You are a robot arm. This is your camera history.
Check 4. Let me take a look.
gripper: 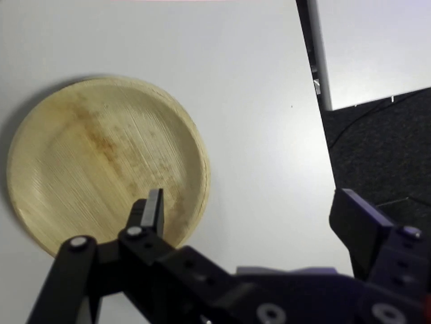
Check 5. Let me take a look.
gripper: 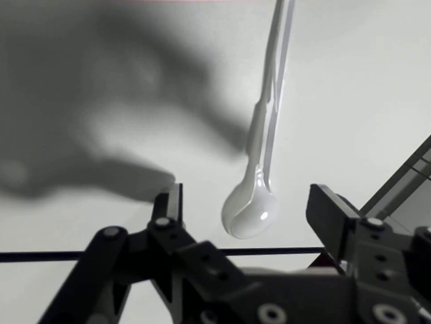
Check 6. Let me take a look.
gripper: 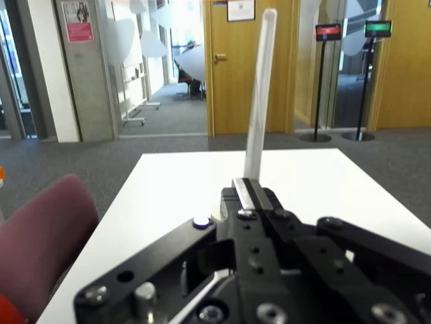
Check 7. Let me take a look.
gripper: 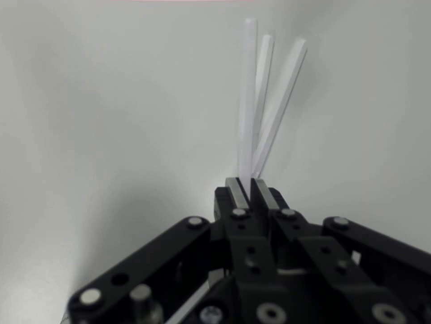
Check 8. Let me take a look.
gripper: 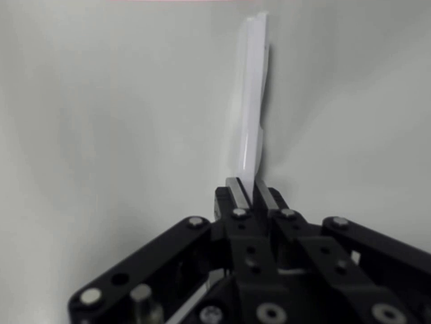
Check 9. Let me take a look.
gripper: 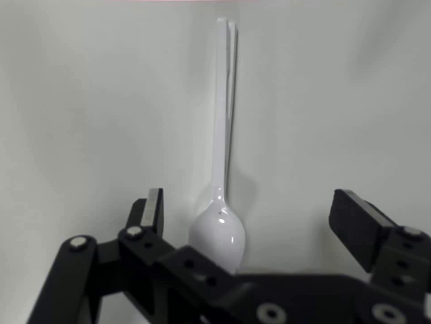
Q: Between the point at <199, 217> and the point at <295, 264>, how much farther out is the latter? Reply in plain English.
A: How much farther the point at <295, 264> is than the point at <199, 217> from the camera: 0.033 m.
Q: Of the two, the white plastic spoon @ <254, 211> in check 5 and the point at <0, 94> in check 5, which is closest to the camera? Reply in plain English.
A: Looking at the white plastic spoon @ <254, 211> in check 5 and the point at <0, 94> in check 5, what sits nearer the lens is the point at <0, 94> in check 5.
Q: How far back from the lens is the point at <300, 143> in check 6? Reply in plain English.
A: Judging by eye, the point at <300, 143> in check 6 is 3.687 m from the camera.
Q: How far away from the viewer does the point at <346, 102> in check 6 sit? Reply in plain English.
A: Along the camera's viewing axis, the point at <346, 102> in check 6 is 4.083 m out.
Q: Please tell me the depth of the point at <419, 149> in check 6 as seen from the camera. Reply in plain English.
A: Measured from the camera, the point at <419, 149> in check 6 is 3.334 m away.
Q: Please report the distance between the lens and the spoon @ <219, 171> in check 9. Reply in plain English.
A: The spoon @ <219, 171> in check 9 appears at a camera distance of 0.204 m.
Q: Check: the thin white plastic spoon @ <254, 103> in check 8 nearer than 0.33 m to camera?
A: Yes.
